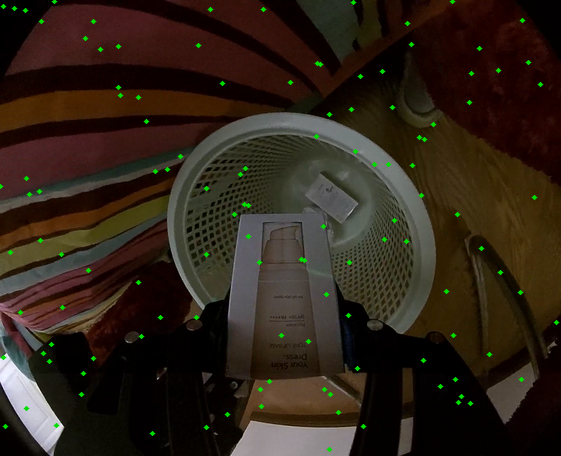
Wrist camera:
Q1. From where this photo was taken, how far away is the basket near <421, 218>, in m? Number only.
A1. 0.120

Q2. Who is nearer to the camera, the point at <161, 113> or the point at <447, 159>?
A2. point at <161, 113>

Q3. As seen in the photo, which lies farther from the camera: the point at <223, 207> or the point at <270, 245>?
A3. point at <223, 207>

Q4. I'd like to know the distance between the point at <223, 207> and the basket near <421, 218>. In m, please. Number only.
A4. 0.221

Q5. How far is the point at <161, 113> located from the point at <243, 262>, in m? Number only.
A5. 0.096

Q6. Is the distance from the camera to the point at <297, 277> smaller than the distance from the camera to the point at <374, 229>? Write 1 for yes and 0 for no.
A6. 1

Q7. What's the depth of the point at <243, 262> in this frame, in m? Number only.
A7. 0.101

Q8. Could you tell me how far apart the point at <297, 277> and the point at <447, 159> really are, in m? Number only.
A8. 0.353

